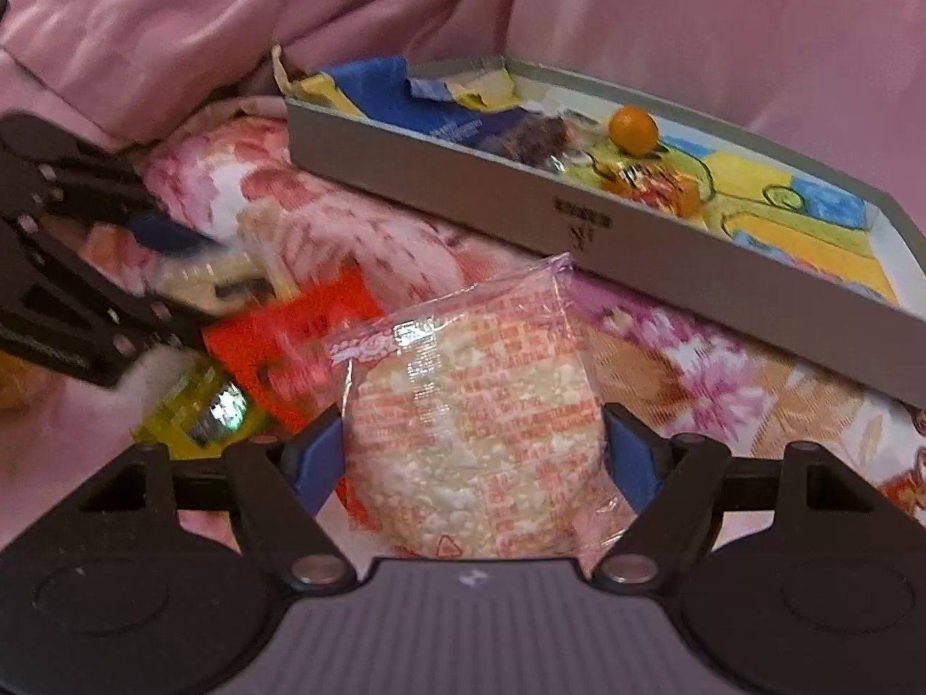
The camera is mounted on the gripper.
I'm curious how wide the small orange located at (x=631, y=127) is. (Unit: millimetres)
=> Close to 36 mm.
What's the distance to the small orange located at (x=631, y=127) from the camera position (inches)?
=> 12.9 in.
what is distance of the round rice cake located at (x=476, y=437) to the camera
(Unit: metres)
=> About 0.121 m.
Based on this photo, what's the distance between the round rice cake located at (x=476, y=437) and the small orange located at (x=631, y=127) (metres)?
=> About 0.269 m, straight-line.
